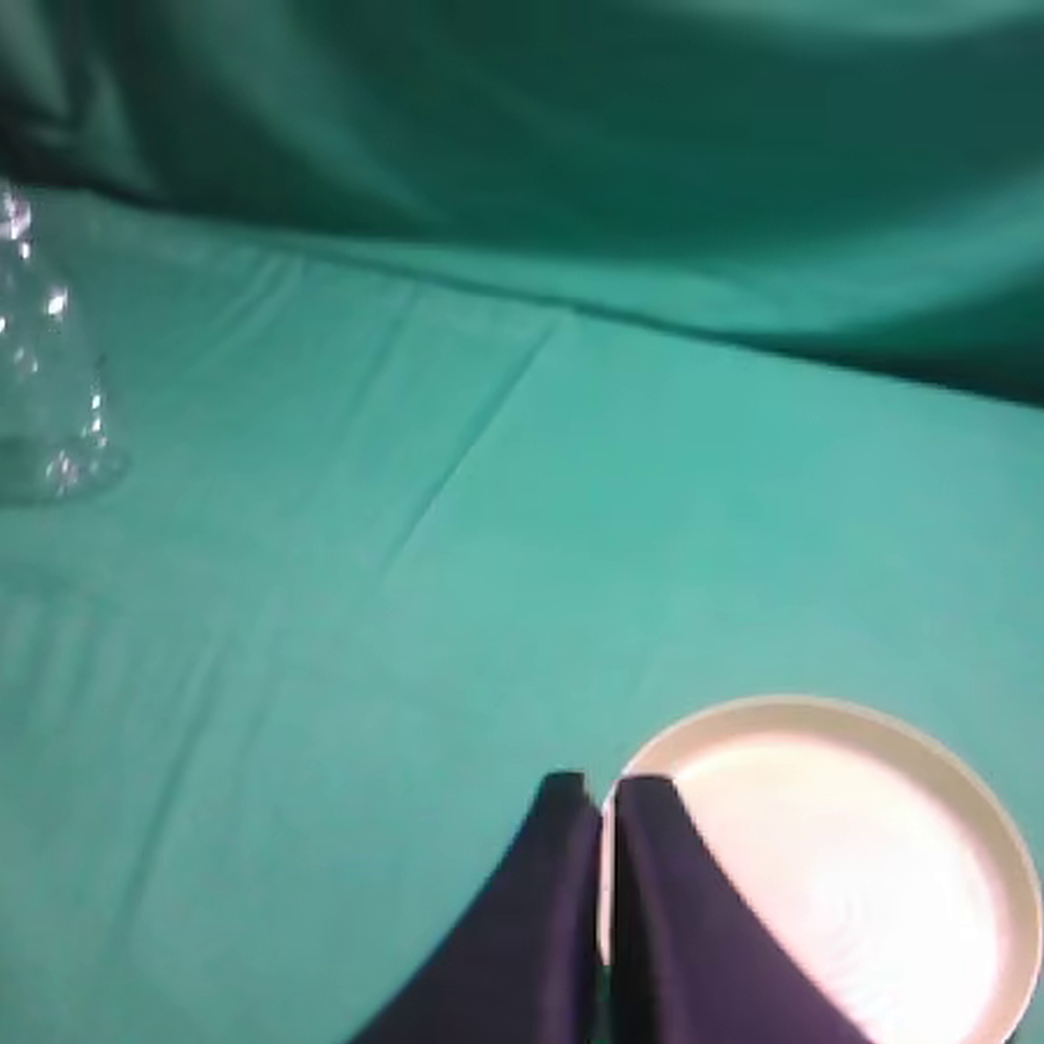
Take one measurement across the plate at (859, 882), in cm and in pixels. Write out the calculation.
Physical span ≈ 18.0 cm
Edges: (734, 701), (1022, 1019)
Span in pixels = √((1022 - 734)² + (1019 - 701)²) = 429 px
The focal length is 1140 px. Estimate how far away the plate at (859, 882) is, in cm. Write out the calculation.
Distance = focal length · physical span / span in pixels = 1140 · 18.0 / 429 = 47.8 cm
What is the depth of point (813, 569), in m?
0.66
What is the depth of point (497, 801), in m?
0.54
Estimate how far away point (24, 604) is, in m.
0.64
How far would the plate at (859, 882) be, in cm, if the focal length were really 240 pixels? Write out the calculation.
Distance = focal length · physical span / span in pixels = 240 · 18.0 / 429 = 10.1 cm
